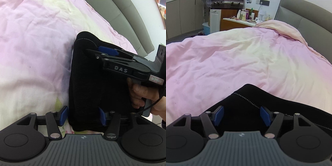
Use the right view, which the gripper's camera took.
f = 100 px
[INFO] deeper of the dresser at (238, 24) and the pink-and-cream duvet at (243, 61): the dresser
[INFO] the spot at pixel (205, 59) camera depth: 281 mm
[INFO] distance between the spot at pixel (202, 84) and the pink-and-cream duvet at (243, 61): 155 mm
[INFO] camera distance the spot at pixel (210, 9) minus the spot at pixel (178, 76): 1059 mm
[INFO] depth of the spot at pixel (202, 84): 226 mm
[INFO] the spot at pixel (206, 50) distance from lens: 291 mm
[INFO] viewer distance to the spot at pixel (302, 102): 236 mm
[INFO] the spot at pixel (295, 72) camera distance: 323 mm
